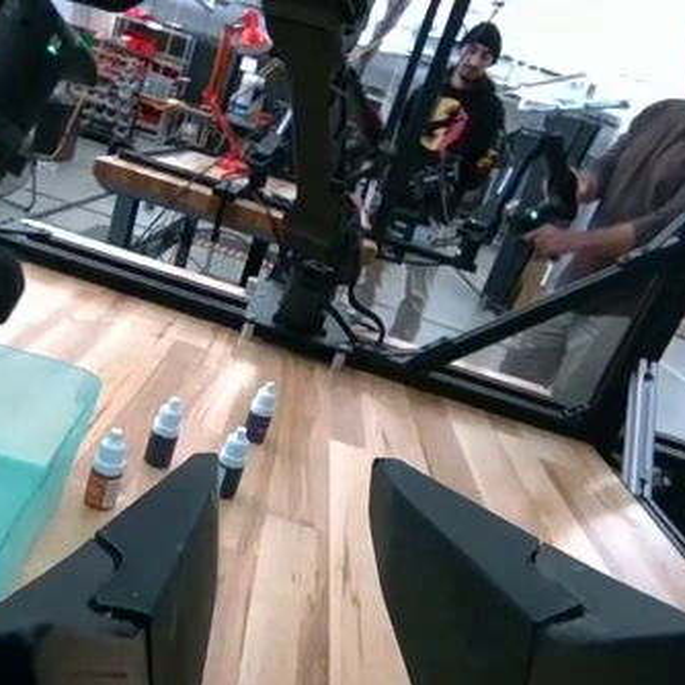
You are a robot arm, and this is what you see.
the dark food coloring bottle near (167, 423) distance from fingertips:
13 inches
